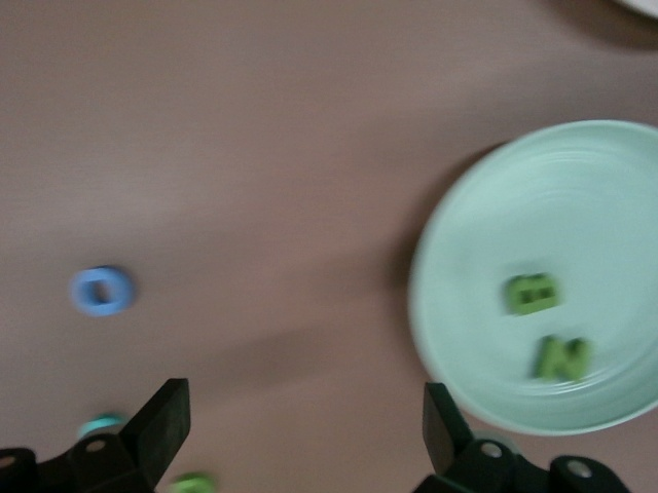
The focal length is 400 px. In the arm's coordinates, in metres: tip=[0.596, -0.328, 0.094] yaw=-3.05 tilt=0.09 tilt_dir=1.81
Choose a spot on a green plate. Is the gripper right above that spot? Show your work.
Green plate: at (558, 205)
Where the gripper would land: (314, 320)
Error right in the picture ≈ 0.150 m
Error up in the picture ≈ 0.073 m
Picture right, in the arm's axes = (cos(yaw), sin(yaw)) = (cos(-3.05), sin(-3.05)) = (-0.996, -0.091)
Picture up, in the arm's axes = (-sin(yaw), cos(yaw)) = (0.091, -0.996)
Move = error right × picture right + error up × picture up = 0.150 × (-0.996, -0.091) + 0.073 × (0.091, -0.996) = (-0.143, -0.086) m
New position = tip + move = (0.596, -0.328) + (-0.143, -0.086) = (0.453, -0.414) m
Length of the move = √((-0.143)² + (-0.086)²) = 0.167 m
Lined up (within 0.02 m)? 0.167 ≥ 0.02, so no
